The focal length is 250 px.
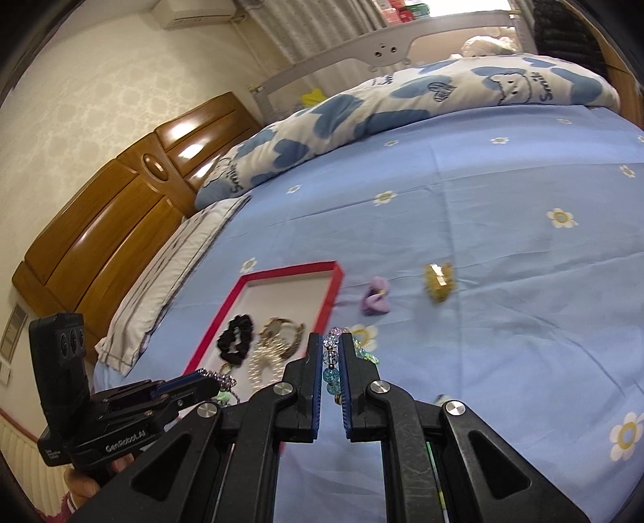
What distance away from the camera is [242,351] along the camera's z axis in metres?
0.33

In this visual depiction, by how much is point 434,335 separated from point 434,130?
0.65 metres

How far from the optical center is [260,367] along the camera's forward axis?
292 millimetres

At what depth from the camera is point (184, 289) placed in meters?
0.62

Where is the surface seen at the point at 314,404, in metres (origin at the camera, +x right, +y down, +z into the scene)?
(-0.004, 0.041, 0.072)

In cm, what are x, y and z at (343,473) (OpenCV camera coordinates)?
(1.5, 17.7, 17.0)

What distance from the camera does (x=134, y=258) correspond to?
82.9 centimetres

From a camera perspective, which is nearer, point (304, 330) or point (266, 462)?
point (266, 462)

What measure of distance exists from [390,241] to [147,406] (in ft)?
1.19

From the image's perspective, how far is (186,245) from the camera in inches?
27.92

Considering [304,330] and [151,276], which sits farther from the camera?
[151,276]

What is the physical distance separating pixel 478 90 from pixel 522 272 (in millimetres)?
706

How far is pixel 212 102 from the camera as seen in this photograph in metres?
1.21

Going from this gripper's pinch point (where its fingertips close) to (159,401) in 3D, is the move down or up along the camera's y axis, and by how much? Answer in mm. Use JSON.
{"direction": "down", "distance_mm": 55}

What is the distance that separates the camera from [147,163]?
0.89m

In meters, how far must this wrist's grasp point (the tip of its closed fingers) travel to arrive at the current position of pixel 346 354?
0.03

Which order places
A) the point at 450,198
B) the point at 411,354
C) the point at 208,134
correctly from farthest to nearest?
the point at 208,134, the point at 450,198, the point at 411,354

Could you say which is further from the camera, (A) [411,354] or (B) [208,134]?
(B) [208,134]

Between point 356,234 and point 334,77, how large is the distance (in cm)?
145.7

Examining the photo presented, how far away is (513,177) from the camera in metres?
0.33

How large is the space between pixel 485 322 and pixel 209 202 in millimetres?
1081

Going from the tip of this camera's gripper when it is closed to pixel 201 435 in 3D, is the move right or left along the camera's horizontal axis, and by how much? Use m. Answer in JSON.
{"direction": "left", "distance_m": 0.035}

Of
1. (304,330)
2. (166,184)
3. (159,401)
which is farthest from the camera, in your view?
(166,184)

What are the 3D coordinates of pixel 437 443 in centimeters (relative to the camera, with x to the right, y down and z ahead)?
(3.4, 5.2, 5.8)

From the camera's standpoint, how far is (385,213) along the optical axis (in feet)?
1.39

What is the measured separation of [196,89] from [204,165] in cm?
69.0

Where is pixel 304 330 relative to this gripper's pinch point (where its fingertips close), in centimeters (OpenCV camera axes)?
(-3.1, 3.6, 19.9)
